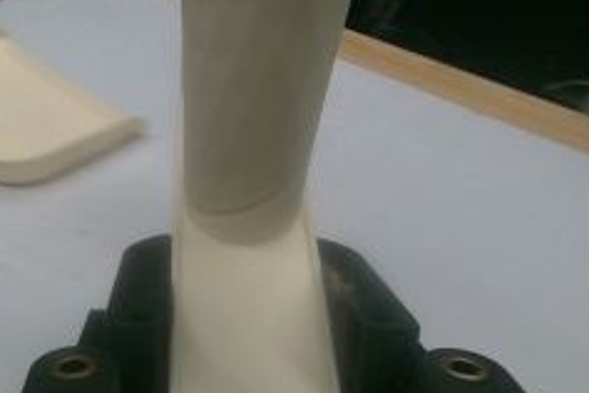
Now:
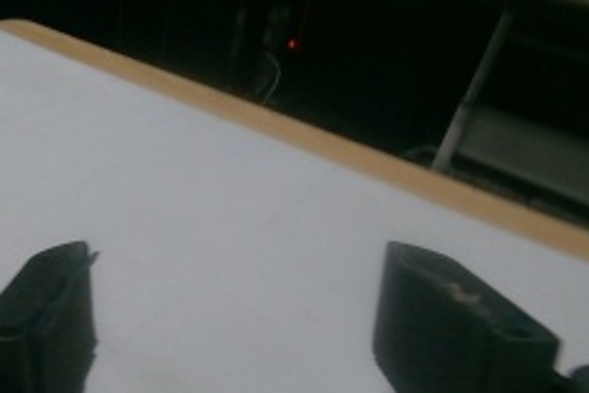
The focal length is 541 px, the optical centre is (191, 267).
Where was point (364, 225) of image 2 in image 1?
out of view
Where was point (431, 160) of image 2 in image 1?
[584, 99]
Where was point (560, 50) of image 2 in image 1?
out of view
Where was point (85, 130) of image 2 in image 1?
[321, 143]
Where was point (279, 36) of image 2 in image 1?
out of view
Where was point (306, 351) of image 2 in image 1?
out of view
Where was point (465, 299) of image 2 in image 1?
on the gripper
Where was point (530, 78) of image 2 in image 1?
out of view
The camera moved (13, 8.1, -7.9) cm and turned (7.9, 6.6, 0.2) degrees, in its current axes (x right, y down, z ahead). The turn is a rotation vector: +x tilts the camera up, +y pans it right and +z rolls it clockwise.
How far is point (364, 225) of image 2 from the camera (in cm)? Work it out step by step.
Same point in image 1: out of view, so can't triangulate
Estimated depth ≈ 37.9 cm
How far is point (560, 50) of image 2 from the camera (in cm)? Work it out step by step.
Same point in image 1: out of view, so can't triangulate
Estimated depth ≈ 127.8 cm
